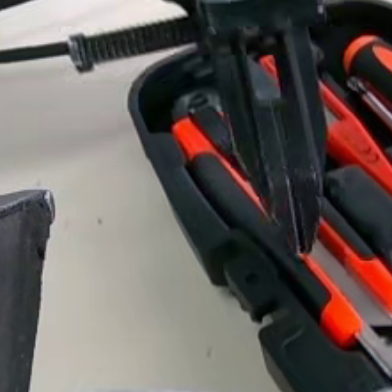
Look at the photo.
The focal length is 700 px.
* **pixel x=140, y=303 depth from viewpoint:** 25.9 centimeters
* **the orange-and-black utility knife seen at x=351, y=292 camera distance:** 23.1 centimeters
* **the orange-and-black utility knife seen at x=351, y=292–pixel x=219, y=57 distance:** 8.8 centimeters
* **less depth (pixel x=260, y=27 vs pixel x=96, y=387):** Pixel x=260, y=27
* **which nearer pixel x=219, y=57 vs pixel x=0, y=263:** Pixel x=0, y=263
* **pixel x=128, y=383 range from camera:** 23.8 centimeters
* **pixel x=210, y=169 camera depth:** 26.9 centimeters
